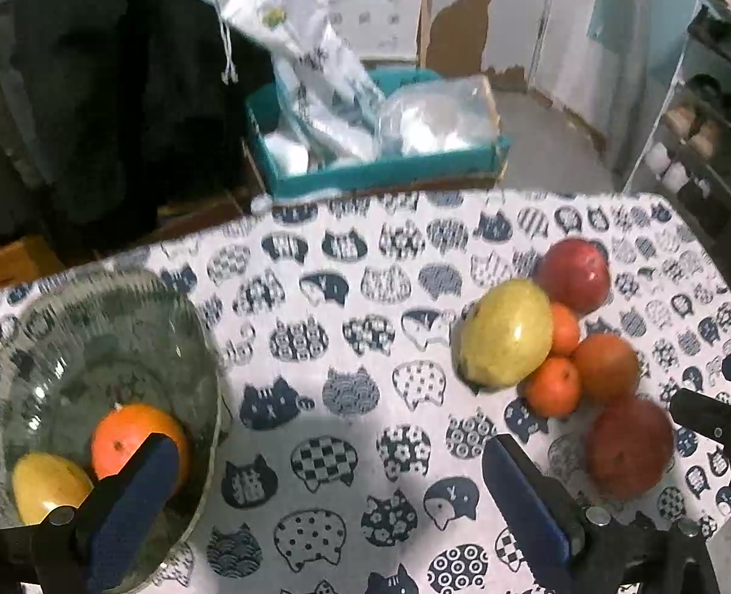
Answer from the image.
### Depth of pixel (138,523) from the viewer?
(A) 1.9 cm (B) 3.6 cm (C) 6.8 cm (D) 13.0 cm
(C)

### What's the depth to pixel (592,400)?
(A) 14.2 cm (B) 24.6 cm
(B)

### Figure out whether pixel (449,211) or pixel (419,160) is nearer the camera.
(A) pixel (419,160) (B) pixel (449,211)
(B)

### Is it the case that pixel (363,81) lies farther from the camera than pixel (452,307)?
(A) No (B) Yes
(B)

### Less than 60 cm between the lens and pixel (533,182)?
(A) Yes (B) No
(B)

